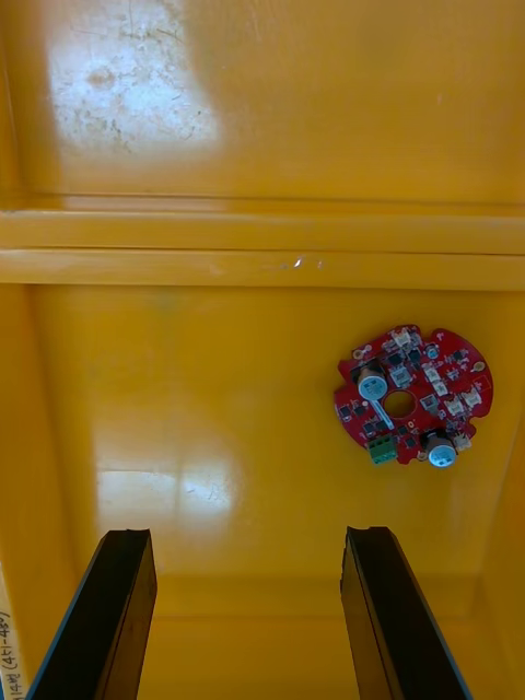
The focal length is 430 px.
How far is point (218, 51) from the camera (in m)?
0.210
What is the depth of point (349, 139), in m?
0.222
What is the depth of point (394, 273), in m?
0.180
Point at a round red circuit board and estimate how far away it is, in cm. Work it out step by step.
Position in the image: (445, 383)
Edges: (337, 410), (490, 374)
Apparent size = sqrt((490 - 337)**2 + (410 - 374)**2) = 157 px
Real size ~ 9.1 cm
Depth = focal length * real size / apparent size = 430 * 9.1 / 157 = 24.9 cm
